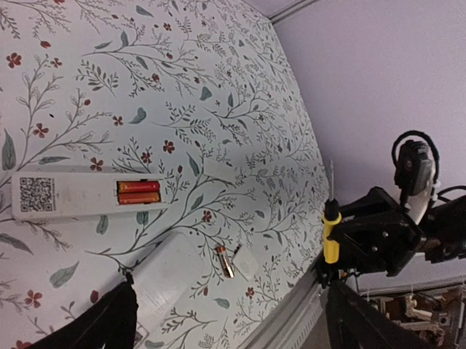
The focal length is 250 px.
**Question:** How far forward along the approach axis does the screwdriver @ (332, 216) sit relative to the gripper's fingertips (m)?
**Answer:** 0.118 m in the pointing direction.

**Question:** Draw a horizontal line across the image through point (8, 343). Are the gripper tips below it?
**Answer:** No.

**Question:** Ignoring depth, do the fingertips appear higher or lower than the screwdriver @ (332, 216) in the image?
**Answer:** In the image, the fingertips appear lower than the screwdriver @ (332, 216).

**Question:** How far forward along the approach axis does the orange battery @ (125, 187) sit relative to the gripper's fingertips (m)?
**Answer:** 0.118 m in the pointing direction.

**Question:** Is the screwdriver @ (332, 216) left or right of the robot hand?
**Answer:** Confirmed: right.

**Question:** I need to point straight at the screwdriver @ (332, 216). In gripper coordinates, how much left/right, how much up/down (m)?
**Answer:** In gripper coordinates, pointing the fingers straight at the screwdriver @ (332, 216) calls for a shift of 0.095 m right and 0.045 m down.

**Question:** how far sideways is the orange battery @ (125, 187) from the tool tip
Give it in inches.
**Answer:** 3.7 in left to line up with the orange battery @ (125, 187).

